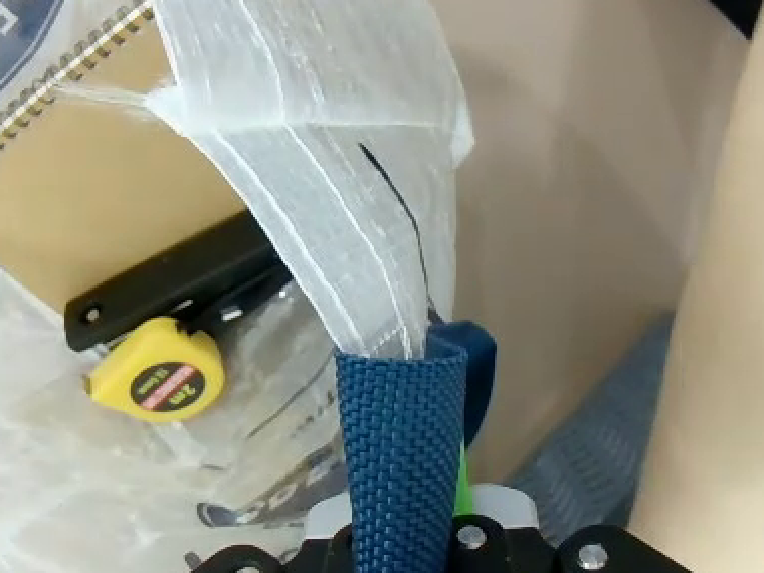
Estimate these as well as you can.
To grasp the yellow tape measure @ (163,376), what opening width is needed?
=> 61 mm
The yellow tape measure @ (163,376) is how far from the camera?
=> 369 mm
